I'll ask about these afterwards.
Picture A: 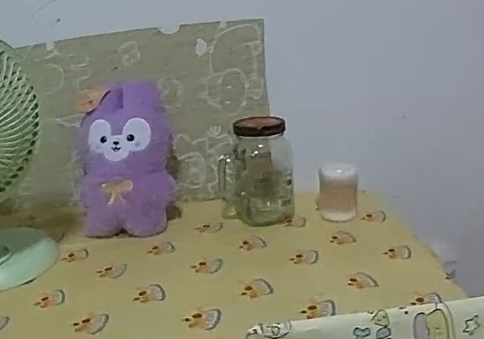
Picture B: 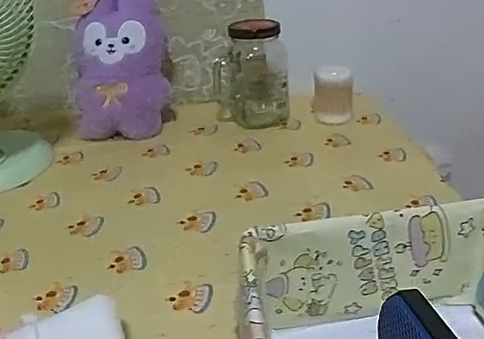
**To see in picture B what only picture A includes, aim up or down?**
Up.

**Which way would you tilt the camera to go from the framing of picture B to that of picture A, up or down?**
Up.

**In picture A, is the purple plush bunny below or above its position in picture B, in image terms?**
Below.

